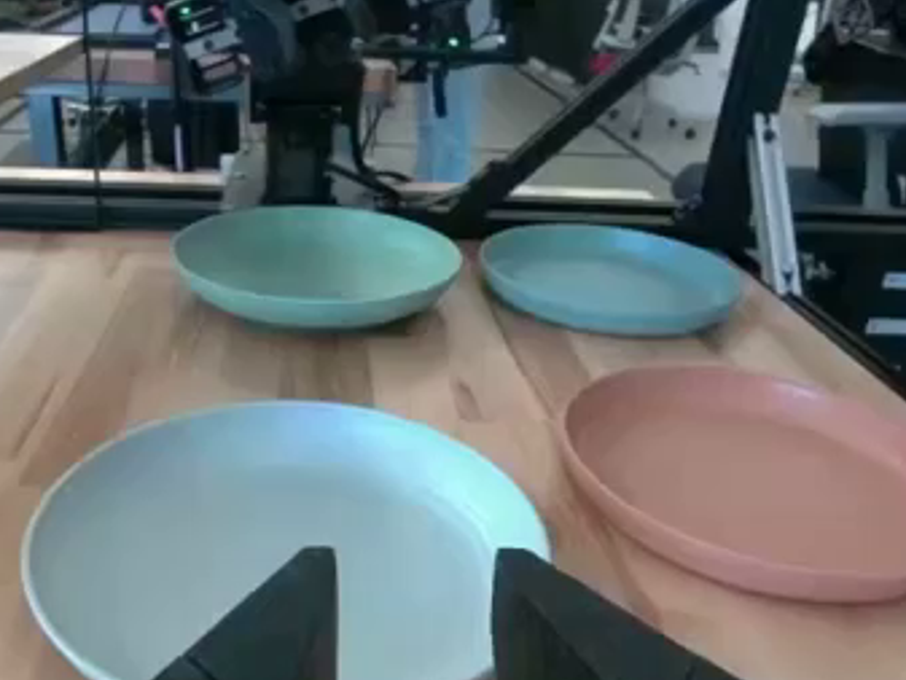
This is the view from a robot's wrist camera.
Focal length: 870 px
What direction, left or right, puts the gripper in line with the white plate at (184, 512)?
I'd say left.
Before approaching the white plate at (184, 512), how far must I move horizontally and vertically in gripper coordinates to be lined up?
Shift 8.3 cm to the left and 10.7 cm down.
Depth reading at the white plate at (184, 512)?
I'd estimate 38.5 cm.
